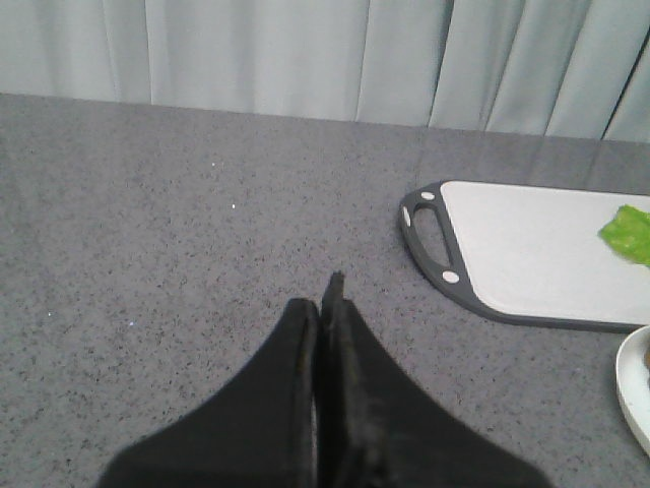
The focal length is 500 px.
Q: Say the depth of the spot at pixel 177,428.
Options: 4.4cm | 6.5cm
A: 6.5cm
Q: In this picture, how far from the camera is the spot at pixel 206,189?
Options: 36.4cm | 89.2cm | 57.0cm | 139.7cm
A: 57.0cm
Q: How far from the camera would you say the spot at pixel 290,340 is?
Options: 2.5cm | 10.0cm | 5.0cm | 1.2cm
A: 10.0cm
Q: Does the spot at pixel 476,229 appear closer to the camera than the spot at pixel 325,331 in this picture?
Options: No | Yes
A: No
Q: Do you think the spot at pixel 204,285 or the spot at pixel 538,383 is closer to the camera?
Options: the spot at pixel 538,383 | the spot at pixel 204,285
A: the spot at pixel 538,383
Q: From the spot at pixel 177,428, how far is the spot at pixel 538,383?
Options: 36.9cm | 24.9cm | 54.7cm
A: 36.9cm
